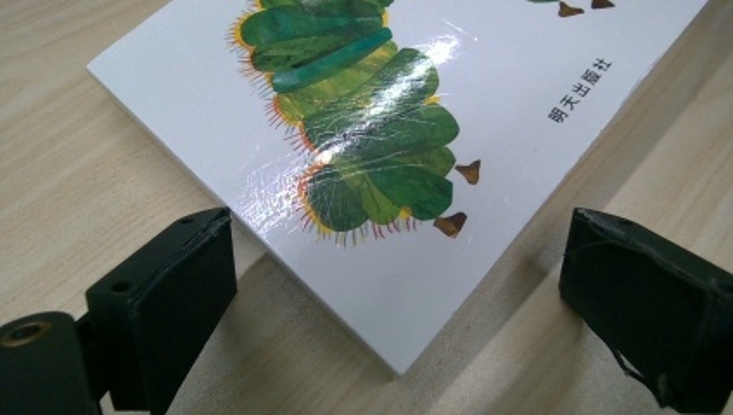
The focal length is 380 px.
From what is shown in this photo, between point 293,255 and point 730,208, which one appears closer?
point 293,255

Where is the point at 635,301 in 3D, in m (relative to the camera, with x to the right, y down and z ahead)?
(0.051, 0.018, 0.070)

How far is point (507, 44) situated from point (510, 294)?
68 mm

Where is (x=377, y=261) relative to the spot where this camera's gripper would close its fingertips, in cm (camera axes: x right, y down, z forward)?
(-0.7, 0.4, -3.2)

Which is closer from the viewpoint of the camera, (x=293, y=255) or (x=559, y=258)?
(x=293, y=255)

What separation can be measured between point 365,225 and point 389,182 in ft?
0.039

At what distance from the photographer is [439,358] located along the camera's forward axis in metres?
0.092

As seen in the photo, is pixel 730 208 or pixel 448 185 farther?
pixel 730 208

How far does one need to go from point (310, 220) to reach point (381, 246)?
1.7cm

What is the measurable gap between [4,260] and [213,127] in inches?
2.83

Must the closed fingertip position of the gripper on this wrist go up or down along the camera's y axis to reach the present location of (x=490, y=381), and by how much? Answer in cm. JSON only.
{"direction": "down", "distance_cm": 3.4}

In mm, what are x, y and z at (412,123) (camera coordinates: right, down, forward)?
(11, -21, 94)

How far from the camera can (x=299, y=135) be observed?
0.093 meters

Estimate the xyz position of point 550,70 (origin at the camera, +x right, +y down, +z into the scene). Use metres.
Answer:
(0.049, -0.036, 0.099)

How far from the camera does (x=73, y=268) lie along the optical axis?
0.338 ft

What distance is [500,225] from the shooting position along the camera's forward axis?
8.4 cm

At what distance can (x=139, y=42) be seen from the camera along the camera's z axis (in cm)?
10.7

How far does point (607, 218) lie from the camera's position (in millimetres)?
81

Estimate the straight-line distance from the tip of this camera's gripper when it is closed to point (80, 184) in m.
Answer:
0.099

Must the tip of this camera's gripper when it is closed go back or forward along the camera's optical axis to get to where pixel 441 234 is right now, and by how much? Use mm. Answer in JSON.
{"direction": "back", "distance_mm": 30}

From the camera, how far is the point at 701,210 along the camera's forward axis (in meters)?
0.112

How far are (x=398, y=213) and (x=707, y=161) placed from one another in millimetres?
110

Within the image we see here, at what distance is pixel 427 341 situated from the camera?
7.8 cm

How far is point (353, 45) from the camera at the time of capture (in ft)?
0.341

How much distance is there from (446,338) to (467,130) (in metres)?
0.052
